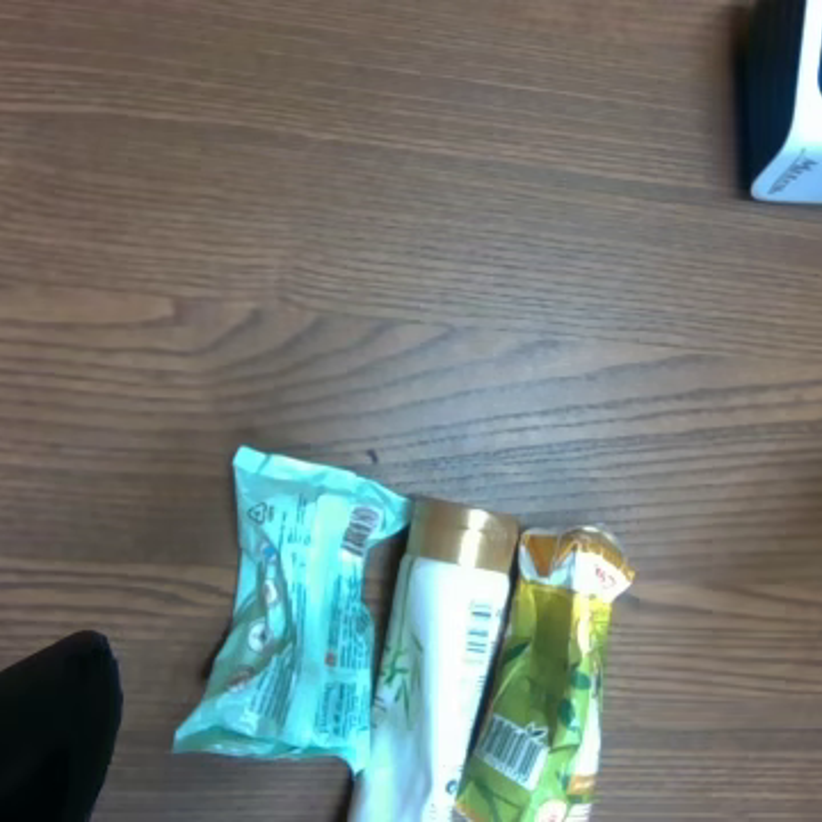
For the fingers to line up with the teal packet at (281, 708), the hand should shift 2 centimeters to the left.
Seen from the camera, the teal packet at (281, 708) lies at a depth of 8 centimeters.
